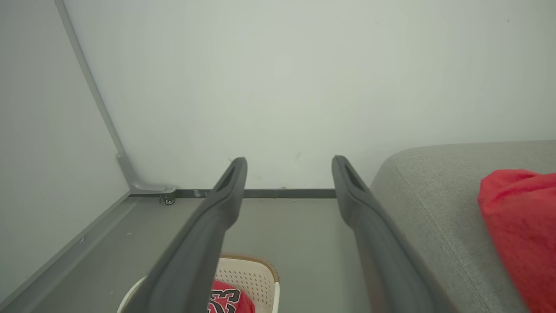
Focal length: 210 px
Prompt: Check: the jersey near (227,300) nearer than 100 centimetres to camera? (yes/no)
Response: Yes

Prompt: How far off is pixel (269,249) from whoever took this picture? A rough figure will do. Write numbers in words.
Response: Seventy-three centimetres

Prompt: Which has the larger distance to the camera, pixel (339,82) or pixel (449,232)?
Response: Pixel (339,82)

